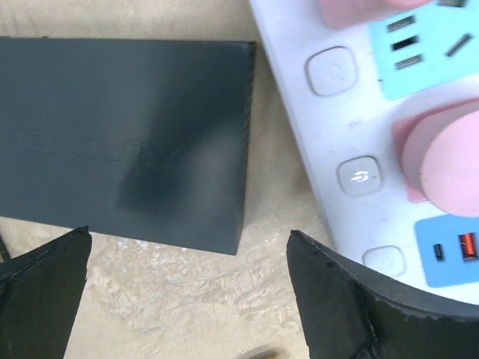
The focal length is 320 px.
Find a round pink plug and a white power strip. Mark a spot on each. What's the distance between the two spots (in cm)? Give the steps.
Round pink plug: pixel (459, 153), depth ≈ 9.9 cm
White power strip: pixel (343, 114), depth ≈ 11.8 cm
Difference in the image plane ≈ 3.3 cm
Depth difference = 11.8 - 9.9 = 1.9 cm
Distance = √(difference in the image plane² + depth difference²) = √(3.3² + 1.9²) = 3.8 cm
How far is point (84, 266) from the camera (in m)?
0.140
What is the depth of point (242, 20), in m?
0.141
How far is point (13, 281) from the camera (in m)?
0.084
